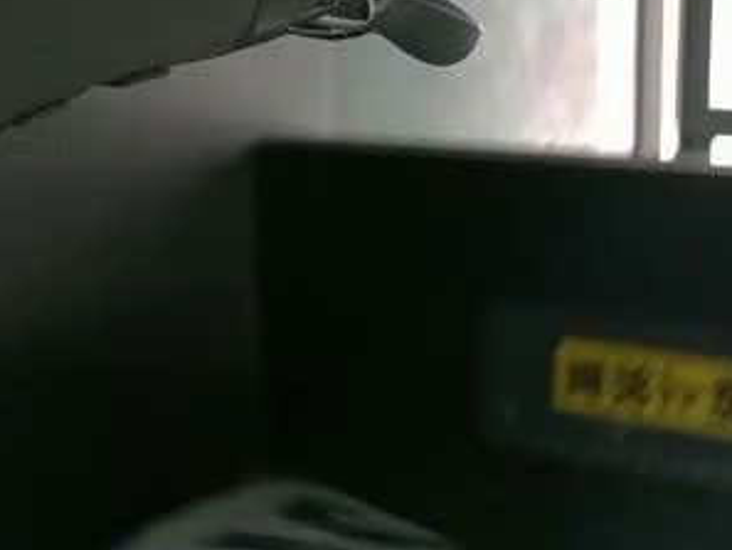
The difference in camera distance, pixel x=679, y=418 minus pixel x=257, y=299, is -8.5cm.
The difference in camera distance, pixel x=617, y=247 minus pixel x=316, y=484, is -8.7cm.
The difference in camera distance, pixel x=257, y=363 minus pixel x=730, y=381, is 10.2cm.
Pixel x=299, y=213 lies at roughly 39.3cm from the camera.
